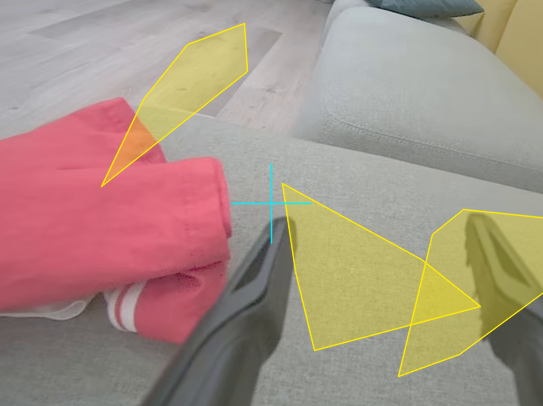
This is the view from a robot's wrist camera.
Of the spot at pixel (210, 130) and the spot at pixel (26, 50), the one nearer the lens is the spot at pixel (210, 130).
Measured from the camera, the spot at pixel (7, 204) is two hundred twenty-eight millimetres away.
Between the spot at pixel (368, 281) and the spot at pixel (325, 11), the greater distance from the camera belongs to the spot at pixel (325, 11).
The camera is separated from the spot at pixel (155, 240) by two hundred twenty-three millimetres.
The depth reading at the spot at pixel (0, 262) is two hundred ten millimetres.
